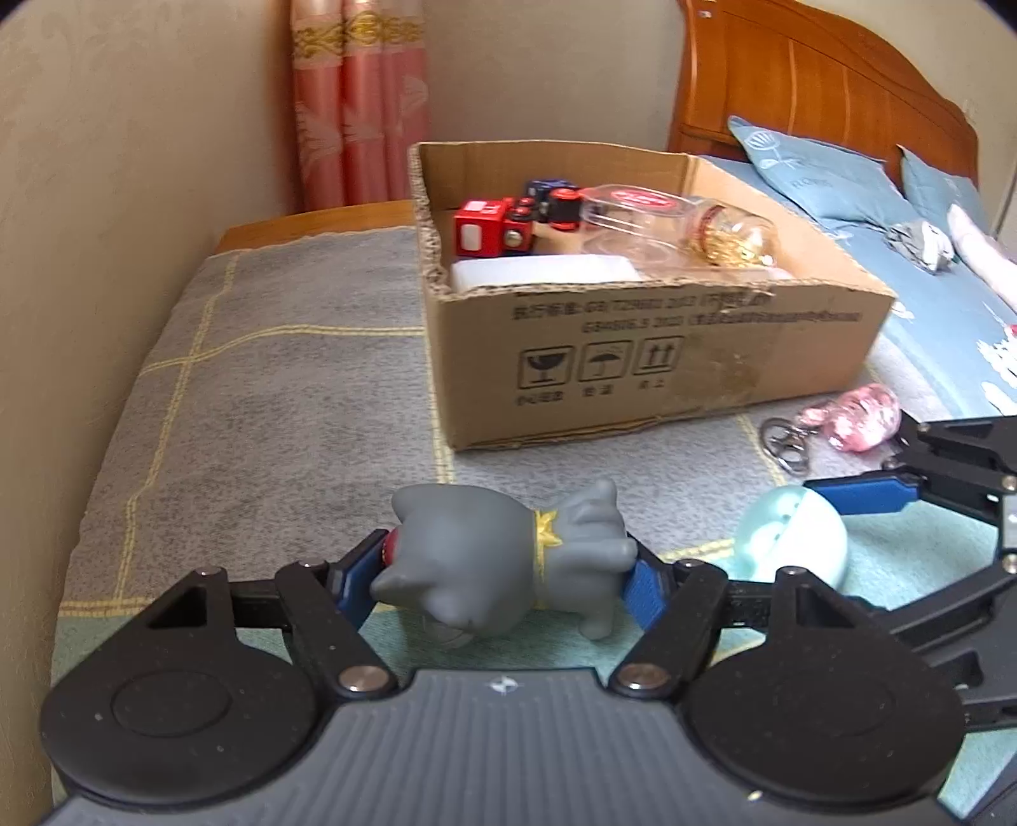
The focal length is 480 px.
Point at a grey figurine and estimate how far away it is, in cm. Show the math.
Location: (503, 560)
Edges: (387, 566), (635, 561)
Apparent size = √((635 − 387)² + (566 − 561)²) = 248 px
True size ≈ 6.5 cm
Depth = focal length × true size / apparent size = 480 × 6.5 / 248 = 12.6 cm
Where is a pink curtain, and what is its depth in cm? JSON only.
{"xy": [356, 102], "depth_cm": 51.5}
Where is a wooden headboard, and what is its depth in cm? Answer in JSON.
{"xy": [808, 83], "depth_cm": 92.3}
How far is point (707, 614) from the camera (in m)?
0.075
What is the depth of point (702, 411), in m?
0.219
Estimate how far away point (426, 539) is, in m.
0.122
